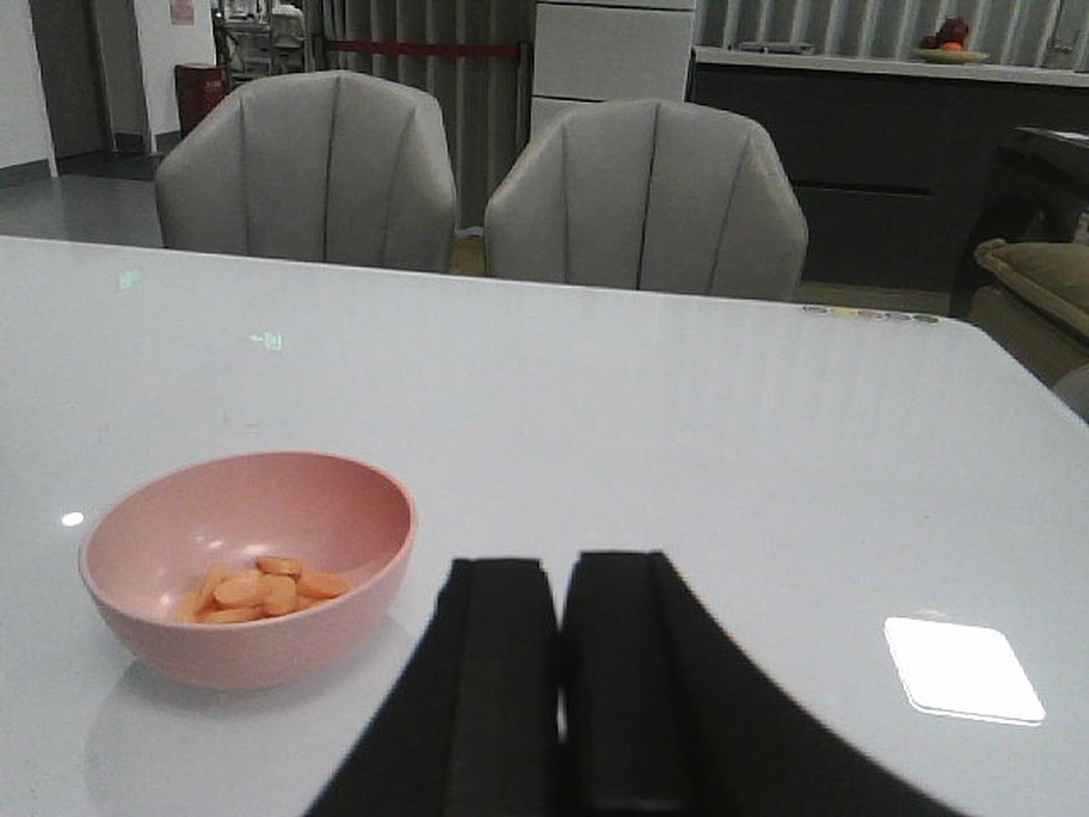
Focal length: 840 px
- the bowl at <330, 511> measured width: 0.122 m
